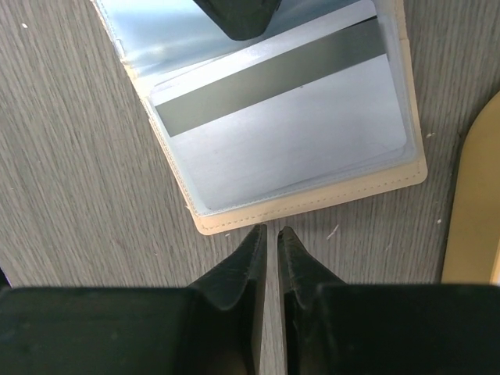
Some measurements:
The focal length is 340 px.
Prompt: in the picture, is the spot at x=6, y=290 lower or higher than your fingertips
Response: Lower.

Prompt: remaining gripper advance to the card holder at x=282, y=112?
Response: 2.5cm.

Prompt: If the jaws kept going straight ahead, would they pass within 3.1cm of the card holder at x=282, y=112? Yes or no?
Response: No.

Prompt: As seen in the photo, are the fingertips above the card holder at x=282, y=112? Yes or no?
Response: No.

